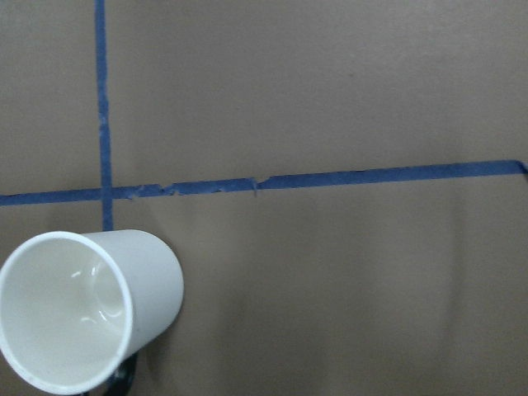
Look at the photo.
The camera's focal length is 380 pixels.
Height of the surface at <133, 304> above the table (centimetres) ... 9
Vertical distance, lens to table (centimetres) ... 28
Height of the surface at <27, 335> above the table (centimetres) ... 7
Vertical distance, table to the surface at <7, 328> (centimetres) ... 8
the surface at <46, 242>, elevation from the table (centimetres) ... 8
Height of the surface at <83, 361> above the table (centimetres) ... 6
